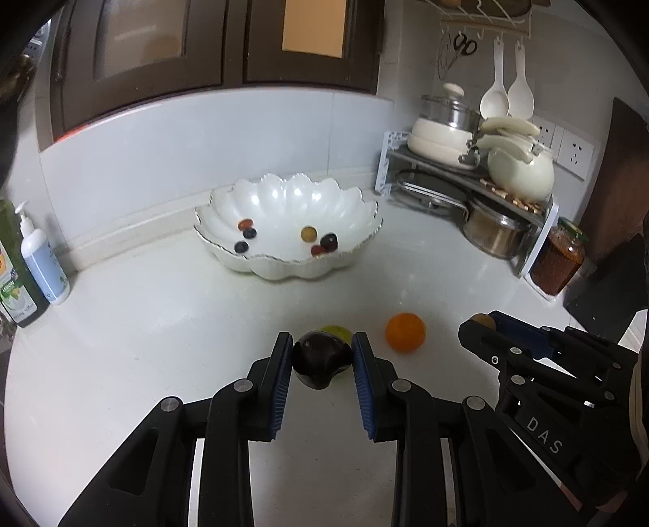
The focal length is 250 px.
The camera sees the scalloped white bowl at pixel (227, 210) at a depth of 16 inches.
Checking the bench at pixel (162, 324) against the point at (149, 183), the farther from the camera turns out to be the point at (149, 183).
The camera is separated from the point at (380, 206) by 22 inches.
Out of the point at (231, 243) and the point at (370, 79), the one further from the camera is the point at (370, 79).
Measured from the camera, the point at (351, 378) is 9 inches away.
